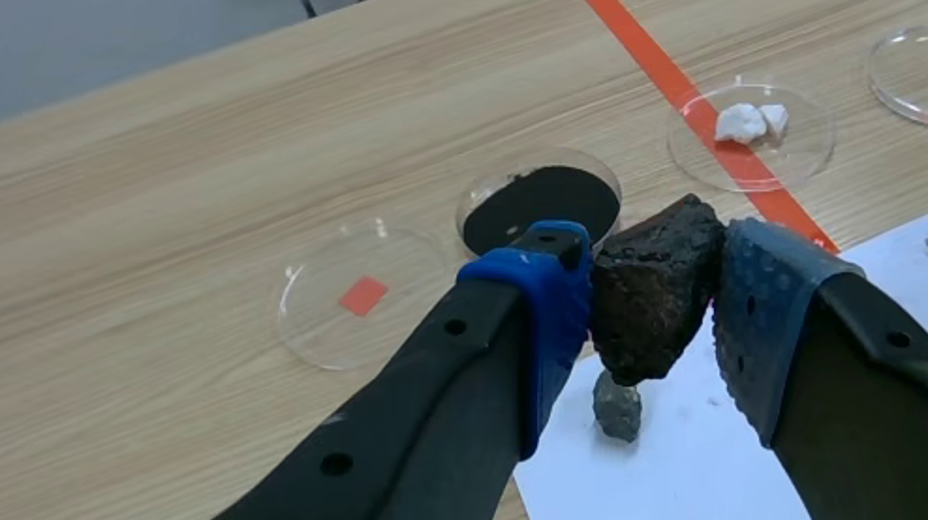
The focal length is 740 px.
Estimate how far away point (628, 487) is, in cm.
29.2
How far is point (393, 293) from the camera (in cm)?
37.5
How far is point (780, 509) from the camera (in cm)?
27.9
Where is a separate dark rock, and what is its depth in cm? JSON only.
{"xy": [615, 404], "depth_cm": 29.7}
